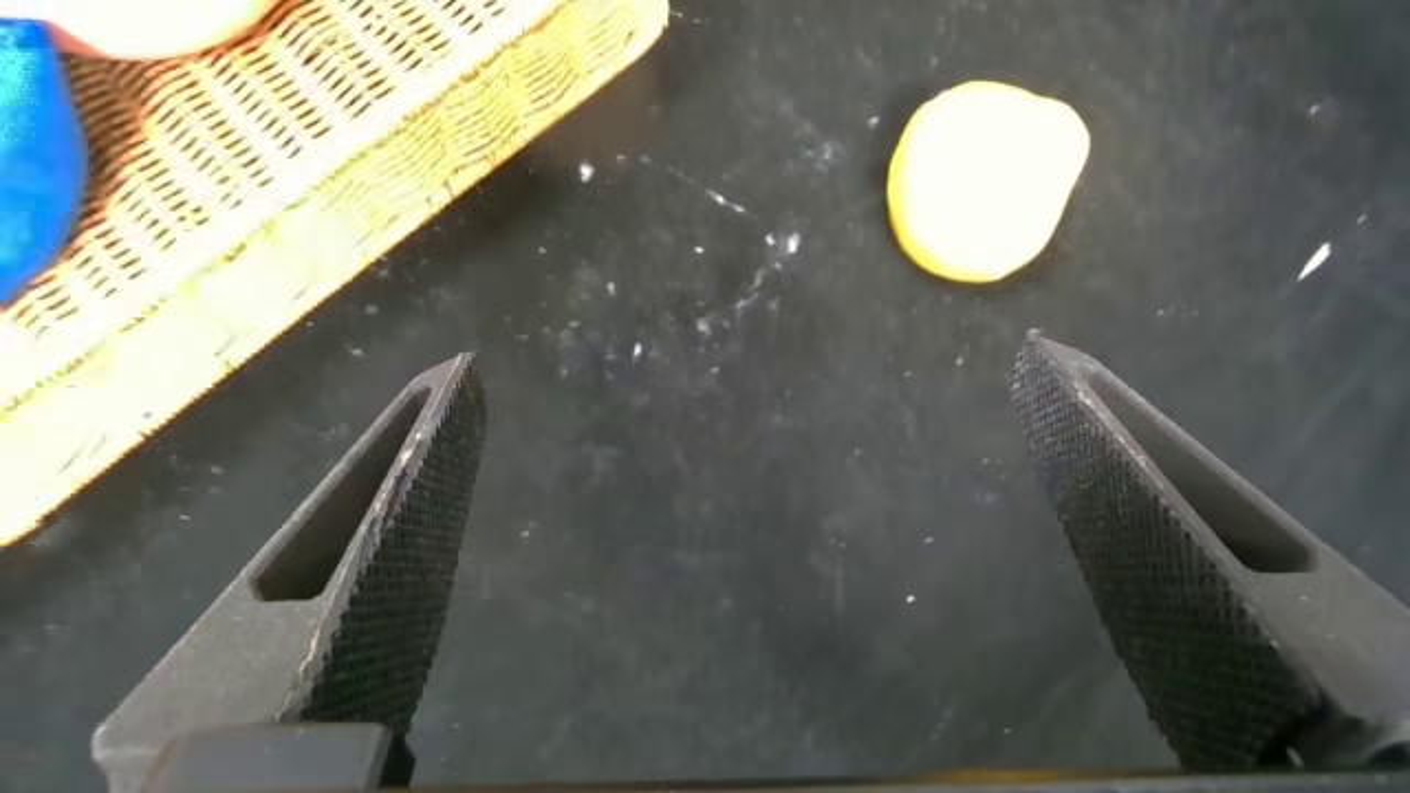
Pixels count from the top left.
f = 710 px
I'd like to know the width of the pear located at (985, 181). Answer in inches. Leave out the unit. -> 2.6
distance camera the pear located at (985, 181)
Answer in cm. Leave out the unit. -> 25.8
